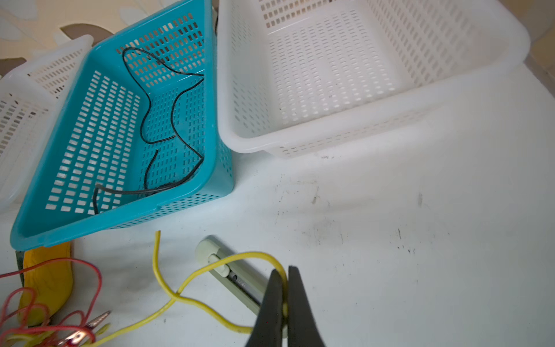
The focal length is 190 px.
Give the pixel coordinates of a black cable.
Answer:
(139, 192)

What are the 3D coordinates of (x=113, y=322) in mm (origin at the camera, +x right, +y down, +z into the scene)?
(-226, 190, 256)

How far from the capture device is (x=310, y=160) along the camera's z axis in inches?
10.64

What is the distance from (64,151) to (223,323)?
31.5 centimetres

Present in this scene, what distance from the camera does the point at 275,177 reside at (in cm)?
27.5

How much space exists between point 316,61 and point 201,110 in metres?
0.226

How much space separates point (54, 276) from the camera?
0.920 feet

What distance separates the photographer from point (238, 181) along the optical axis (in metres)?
0.288

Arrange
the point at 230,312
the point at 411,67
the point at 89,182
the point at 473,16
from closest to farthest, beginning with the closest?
the point at 473,16, the point at 230,312, the point at 411,67, the point at 89,182

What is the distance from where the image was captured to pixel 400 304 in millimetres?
187

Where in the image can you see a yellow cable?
(255, 254)

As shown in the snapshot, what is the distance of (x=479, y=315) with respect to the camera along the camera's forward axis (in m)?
0.170

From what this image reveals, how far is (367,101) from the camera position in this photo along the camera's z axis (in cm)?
27.7

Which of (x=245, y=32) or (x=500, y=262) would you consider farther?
(x=245, y=32)

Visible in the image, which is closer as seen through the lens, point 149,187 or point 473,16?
point 473,16

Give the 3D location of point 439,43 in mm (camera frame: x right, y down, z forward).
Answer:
(169, -128, 212)

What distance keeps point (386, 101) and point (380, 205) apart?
117mm

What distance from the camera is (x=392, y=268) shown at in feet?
0.655

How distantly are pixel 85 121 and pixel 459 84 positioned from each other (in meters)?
0.485
